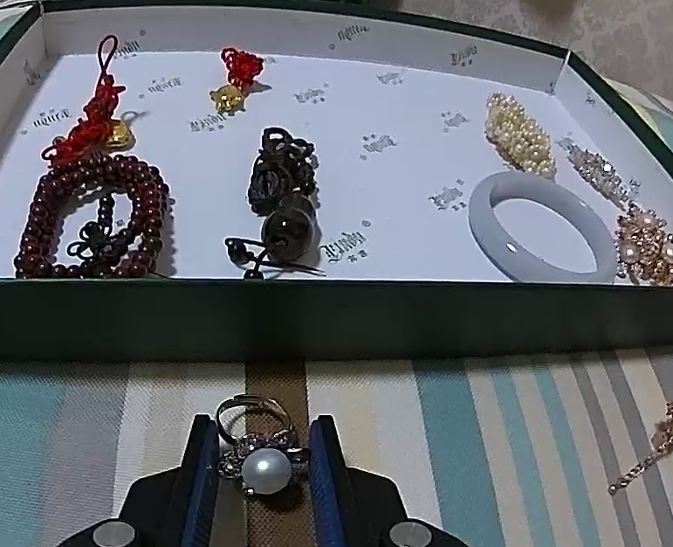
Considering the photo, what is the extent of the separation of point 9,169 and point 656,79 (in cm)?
90.7

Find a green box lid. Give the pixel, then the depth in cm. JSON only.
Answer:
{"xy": [316, 322], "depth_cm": 13.8}

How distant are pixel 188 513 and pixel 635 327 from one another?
6.37 inches

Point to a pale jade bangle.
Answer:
(540,225)

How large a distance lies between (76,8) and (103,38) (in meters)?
0.024

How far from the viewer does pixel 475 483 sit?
13.8 centimetres

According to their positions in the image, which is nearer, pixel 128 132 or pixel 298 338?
pixel 298 338

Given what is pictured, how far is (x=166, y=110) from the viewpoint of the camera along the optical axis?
0.760 ft

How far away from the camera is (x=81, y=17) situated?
0.815 feet

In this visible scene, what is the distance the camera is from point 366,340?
149 mm

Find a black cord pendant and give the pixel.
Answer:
[278,192]

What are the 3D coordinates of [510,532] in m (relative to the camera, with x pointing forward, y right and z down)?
(0.129, 0.049, 0.069)

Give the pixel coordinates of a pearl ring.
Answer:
(264, 467)

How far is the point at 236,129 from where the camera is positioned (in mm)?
230

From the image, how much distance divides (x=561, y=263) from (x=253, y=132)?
0.470 feet

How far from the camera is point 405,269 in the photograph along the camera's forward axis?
189mm

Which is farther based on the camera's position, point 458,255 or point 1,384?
point 458,255

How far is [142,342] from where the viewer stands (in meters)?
0.133

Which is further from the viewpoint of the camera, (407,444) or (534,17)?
(534,17)

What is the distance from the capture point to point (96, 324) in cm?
12.4

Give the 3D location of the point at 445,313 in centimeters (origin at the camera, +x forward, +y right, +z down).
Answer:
(14.4, 3.0, 1.0)
